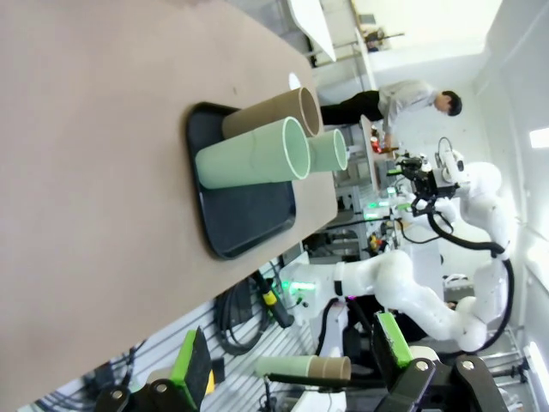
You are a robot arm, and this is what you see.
- Need the closer of the surface at [311, 331] and the surface at [117, 59] to the camera.
- the surface at [117, 59]
- Next, the distance between the surface at [423, 54] and the surface at [425, 307]. Answer in cm. No need to be exact. Spell it out.
- three hundred seventy-seven centimetres
- Of the surface at [425, 307] and the surface at [423, 54], which sits deeper in the scene?
- the surface at [423, 54]
